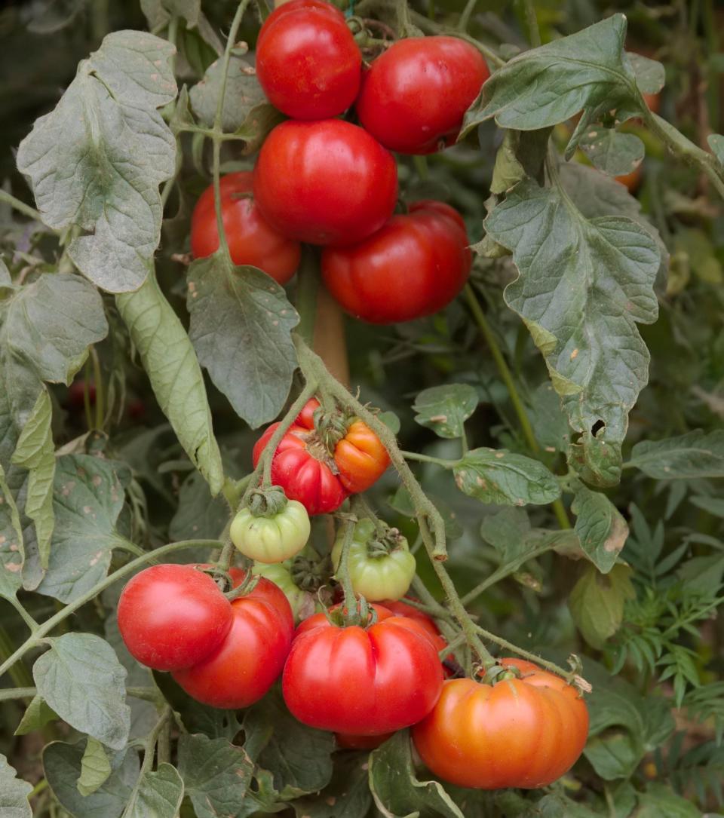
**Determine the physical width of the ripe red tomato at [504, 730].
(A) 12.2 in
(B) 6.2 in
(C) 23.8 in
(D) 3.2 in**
D

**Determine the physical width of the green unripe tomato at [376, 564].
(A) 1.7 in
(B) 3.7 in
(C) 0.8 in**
A

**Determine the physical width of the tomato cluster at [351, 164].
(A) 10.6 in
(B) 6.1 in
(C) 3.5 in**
B

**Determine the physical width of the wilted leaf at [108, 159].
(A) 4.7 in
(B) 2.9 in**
B

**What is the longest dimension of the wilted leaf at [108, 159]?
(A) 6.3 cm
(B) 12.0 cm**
B

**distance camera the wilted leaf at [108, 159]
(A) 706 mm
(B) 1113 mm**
A

